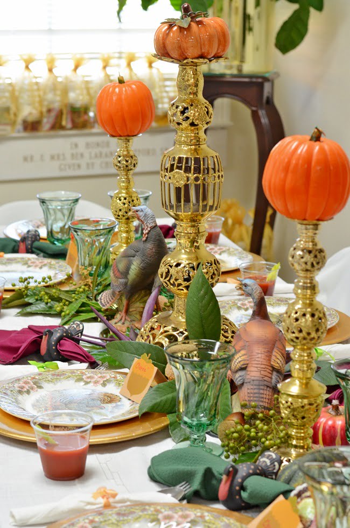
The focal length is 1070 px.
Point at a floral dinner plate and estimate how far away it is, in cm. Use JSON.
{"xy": [155, 516], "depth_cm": 145.6}
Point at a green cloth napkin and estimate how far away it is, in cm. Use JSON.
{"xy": [209, 476], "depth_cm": 155.3}
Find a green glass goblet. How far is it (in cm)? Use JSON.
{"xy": [199, 386], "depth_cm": 160.3}
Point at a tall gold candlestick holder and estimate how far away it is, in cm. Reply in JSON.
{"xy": [187, 204], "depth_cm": 191.1}
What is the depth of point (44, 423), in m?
1.628
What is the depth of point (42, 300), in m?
2.482
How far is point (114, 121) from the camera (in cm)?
235.9
